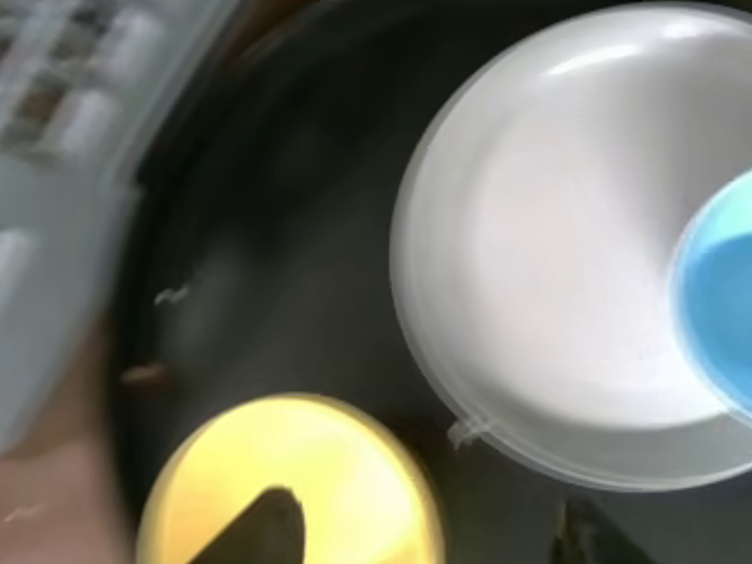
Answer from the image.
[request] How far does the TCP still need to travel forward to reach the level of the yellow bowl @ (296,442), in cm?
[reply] 18.5 centimetres in the pointing direction.
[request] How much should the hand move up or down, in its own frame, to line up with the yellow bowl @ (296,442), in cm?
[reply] Shift 13.4 centimetres down.
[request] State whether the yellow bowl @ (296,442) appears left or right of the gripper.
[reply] I'd say left.
